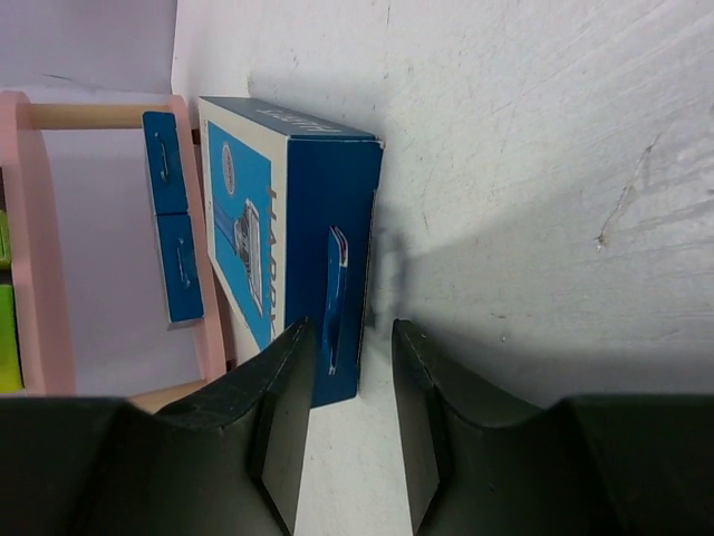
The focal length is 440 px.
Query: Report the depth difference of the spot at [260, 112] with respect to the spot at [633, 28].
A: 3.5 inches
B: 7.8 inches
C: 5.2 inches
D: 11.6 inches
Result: C: 5.2 inches
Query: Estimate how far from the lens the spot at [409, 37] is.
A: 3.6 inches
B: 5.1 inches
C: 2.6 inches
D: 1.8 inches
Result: B: 5.1 inches
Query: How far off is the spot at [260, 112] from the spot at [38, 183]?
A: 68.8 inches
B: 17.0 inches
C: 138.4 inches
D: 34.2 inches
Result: B: 17.0 inches
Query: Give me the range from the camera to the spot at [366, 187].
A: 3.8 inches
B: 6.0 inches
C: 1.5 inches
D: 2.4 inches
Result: B: 6.0 inches
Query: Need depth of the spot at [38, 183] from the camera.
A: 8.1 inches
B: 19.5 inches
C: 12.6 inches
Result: B: 19.5 inches
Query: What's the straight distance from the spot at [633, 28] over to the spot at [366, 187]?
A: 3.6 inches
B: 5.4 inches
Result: A: 3.6 inches
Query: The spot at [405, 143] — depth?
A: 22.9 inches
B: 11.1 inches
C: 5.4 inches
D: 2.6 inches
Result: C: 5.4 inches
